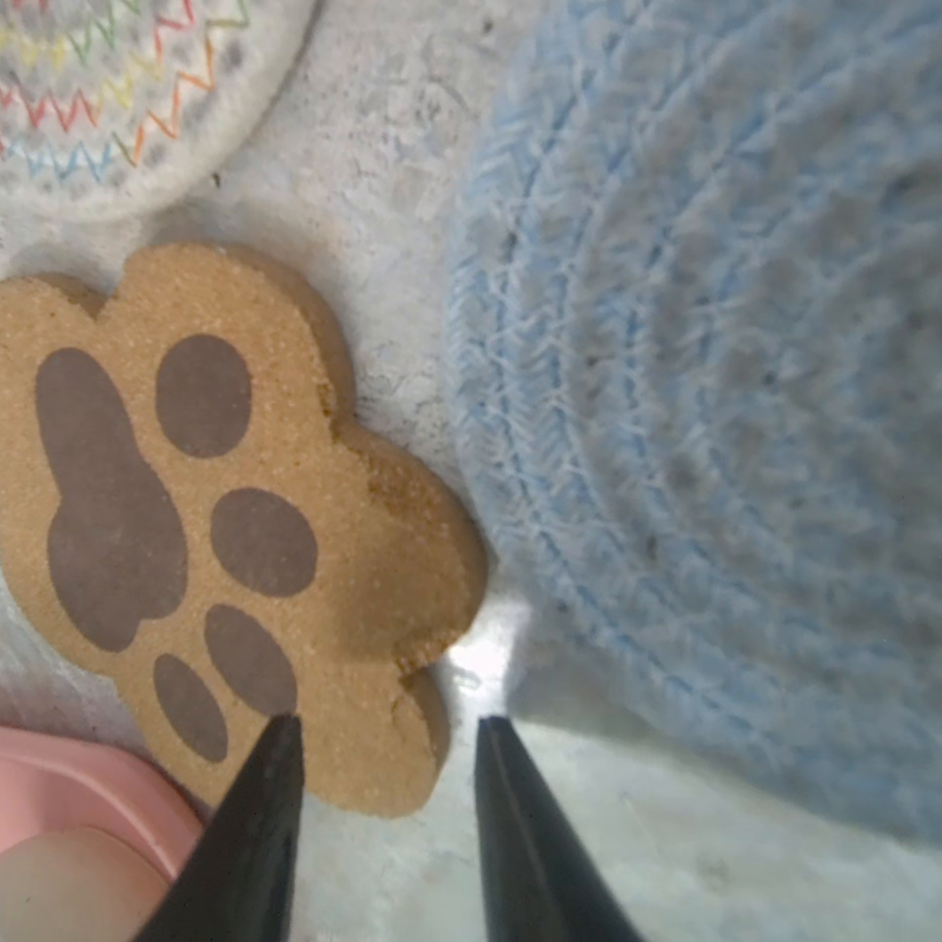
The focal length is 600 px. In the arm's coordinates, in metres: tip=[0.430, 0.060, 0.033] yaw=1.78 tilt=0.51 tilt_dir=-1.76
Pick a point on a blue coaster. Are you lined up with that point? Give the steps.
Blue coaster: pixel (869, 317)
Going straight down, the gripper lands at: (408, 704)
Error right in the image ≈ 0.052 m
Error up in the image ≈ 0.066 m
Image right, in the arm's axes = (cos(yaw), sin(yaw)) = (cos(1.78), sin(1.78)) = (-0.208, 0.978)
Image up, in the arm's axes = (-sin(yaw), cos(yaw)) = (-0.978, -0.208)
Move = error right × image right + error up × image up = 0.052 × (-0.208, 0.978) + 0.066 × (-0.978, -0.208) = (-0.075, 0.037) m
Goal = tip + move = (0.430, 0.060) + (-0.075, 0.037) = (0.355, 0.097) m
Length of the move = √((-0.075)² + 0.037²) = 0.084 m
Lined up (within 0.02 m)? 0.084 ≥ 0.02, so no
